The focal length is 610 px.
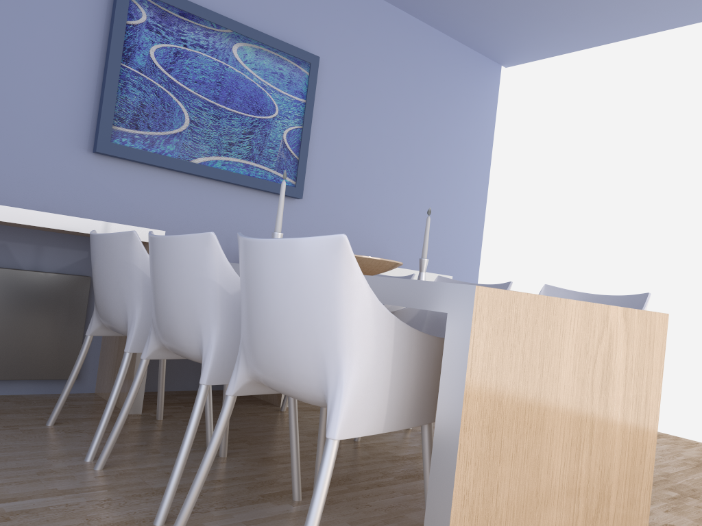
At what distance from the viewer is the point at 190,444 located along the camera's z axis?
1.67 meters

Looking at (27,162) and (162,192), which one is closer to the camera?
(27,162)

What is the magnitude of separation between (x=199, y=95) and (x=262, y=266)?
2.20 meters

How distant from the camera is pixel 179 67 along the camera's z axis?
322 centimetres

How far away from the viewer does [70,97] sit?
116 inches

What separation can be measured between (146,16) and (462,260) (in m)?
2.94

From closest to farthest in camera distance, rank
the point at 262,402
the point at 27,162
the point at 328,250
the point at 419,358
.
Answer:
the point at 328,250
the point at 419,358
the point at 27,162
the point at 262,402

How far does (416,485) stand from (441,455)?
96 centimetres

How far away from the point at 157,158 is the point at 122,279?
46.0 inches

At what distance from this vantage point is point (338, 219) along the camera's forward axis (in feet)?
13.3

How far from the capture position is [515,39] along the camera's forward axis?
4604mm

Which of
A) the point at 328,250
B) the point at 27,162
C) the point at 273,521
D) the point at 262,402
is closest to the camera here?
the point at 328,250

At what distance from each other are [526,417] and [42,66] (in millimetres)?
2666

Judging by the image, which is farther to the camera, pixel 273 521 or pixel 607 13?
pixel 607 13

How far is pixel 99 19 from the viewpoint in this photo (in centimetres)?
301

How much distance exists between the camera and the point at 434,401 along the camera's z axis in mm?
1475

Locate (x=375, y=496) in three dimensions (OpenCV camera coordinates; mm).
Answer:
(81, 779, 2022)

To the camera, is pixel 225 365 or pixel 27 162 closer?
pixel 225 365

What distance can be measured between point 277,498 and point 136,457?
575 mm

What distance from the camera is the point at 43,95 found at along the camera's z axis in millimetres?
2859

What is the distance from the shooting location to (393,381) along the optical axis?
1.36 metres

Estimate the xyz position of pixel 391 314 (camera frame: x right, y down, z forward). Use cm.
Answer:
(9, 12, 136)

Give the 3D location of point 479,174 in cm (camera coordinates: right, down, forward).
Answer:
(106, -73, 501)
